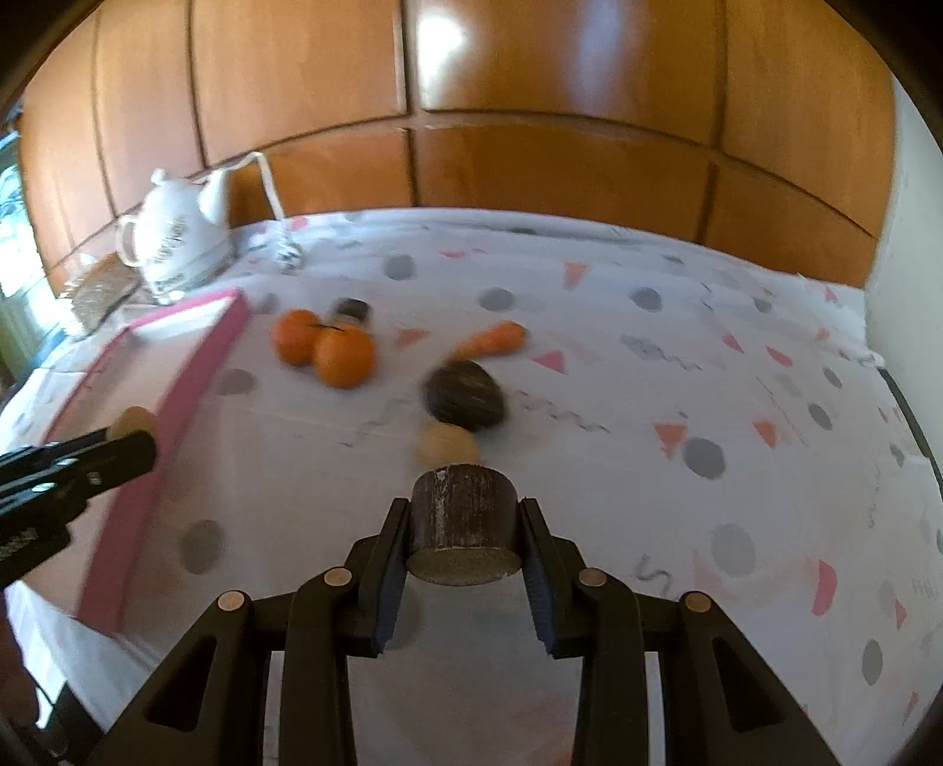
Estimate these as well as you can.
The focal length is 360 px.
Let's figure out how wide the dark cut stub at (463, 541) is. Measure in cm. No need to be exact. Approximately 3 centimetres.
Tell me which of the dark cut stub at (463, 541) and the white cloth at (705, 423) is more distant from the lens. The white cloth is further.
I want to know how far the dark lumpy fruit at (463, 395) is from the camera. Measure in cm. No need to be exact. Estimated at 18 centimetres.
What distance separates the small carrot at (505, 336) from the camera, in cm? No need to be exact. Roughly 24 centimetres.
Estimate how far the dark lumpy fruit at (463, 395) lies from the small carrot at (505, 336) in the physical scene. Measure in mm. Somewhere around 75 millimetres.
